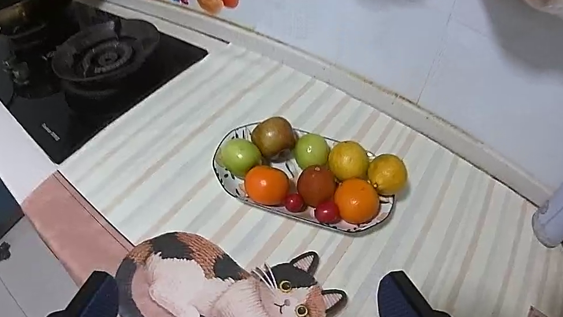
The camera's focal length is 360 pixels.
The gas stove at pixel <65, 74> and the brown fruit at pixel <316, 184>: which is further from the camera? the gas stove
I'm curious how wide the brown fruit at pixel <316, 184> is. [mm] 54 millimeters
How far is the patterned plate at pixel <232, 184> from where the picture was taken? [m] 0.523 meters
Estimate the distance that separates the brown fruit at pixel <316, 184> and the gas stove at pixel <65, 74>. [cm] 55.0 centimeters
